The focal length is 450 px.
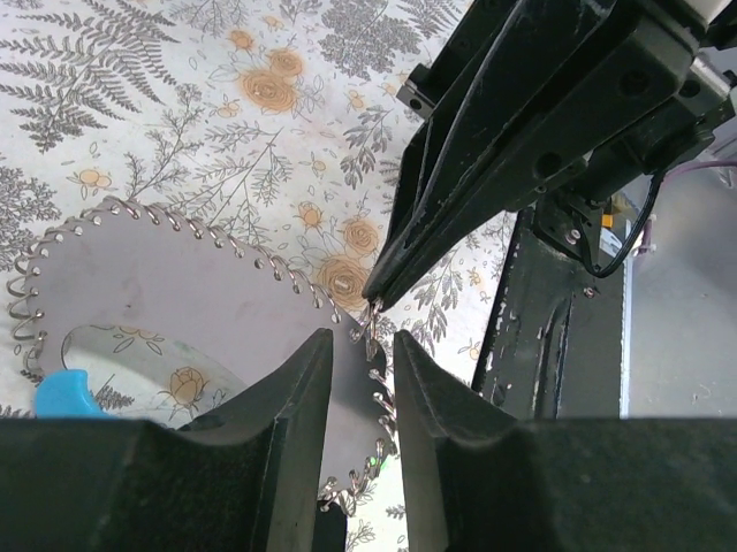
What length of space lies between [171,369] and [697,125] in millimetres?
402

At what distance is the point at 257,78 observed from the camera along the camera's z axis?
0.349 m

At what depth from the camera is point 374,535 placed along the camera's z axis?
232mm

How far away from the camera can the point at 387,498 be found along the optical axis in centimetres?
24.4

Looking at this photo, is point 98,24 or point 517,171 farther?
point 98,24

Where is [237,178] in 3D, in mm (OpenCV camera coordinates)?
(-89, -69, 298)

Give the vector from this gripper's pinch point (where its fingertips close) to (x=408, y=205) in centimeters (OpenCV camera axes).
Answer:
(2.0, -5.1, 4.2)

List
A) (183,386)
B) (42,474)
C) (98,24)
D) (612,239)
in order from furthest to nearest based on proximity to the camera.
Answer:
1. (612,239)
2. (98,24)
3. (183,386)
4. (42,474)

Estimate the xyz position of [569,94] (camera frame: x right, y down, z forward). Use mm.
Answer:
(59, -55, 132)

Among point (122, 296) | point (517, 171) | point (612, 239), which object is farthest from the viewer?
point (612, 239)

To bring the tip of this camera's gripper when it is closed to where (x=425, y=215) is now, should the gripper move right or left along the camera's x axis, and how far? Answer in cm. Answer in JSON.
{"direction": "right", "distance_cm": 2.3}

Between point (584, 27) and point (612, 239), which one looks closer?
point (584, 27)

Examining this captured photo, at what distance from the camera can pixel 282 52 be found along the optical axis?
375mm

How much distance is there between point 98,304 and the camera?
0.651 ft

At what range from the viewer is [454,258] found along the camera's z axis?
1.140 ft

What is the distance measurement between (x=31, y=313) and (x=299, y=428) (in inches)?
7.23

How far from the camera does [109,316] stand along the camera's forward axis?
199 mm

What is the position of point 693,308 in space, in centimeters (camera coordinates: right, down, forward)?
(32.7, 2.7, 44.8)

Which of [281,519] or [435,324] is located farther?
[435,324]

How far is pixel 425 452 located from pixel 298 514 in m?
0.030

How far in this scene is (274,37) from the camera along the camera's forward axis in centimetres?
38.0

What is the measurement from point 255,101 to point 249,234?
119mm

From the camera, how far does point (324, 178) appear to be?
0.330 metres

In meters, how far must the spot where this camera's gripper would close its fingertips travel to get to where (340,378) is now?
0.040

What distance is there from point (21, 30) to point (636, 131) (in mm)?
445

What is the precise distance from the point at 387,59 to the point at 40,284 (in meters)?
0.361

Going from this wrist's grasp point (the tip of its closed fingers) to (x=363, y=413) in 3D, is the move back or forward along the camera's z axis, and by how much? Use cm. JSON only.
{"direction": "forward", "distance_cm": 3.3}
